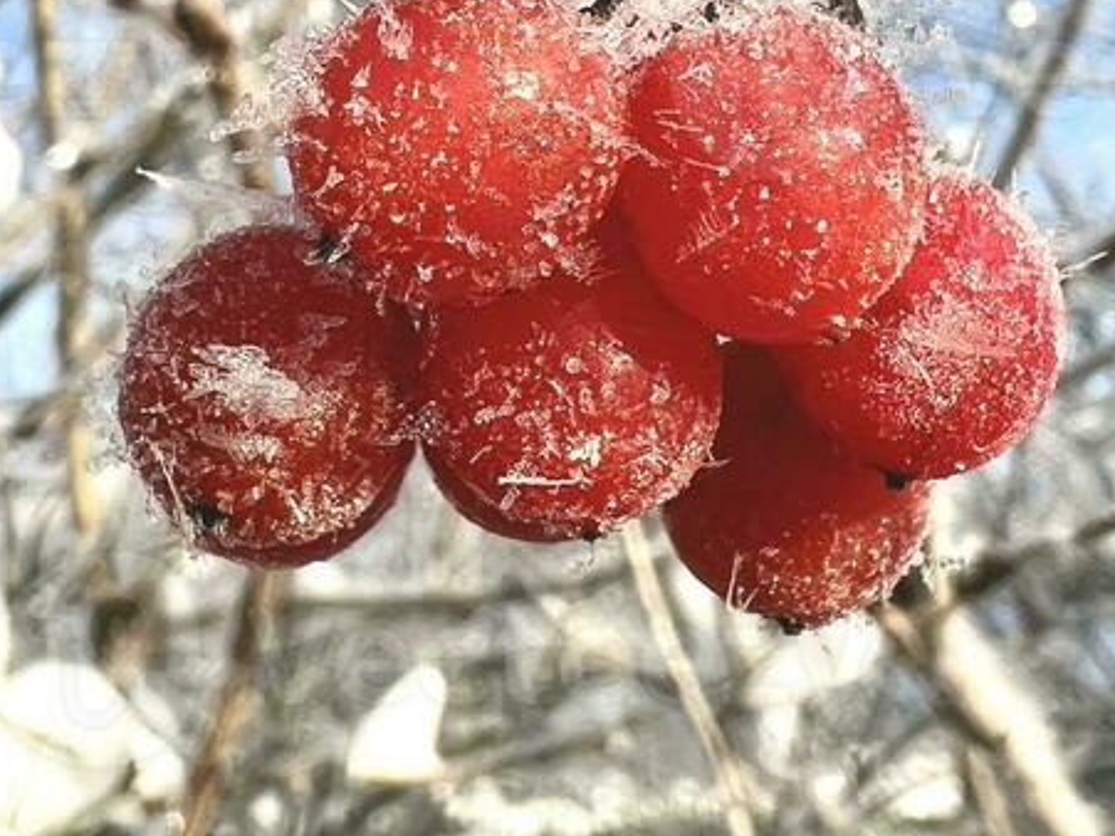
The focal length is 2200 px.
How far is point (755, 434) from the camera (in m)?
0.068
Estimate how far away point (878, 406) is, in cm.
6.2
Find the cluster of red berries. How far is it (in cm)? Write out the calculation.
Location: (602, 300)
Endpoints: (142, 307), (1061, 300)
Span in pixels = sqrt((1061 - 142)^2 + (307 - 300)^2) = 919 px
Actual span: about 2.6 cm
Distance = focal length * actual span / span in pixels = 2200 * 2.6 / 919 = 6.2 cm
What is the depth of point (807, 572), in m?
0.066
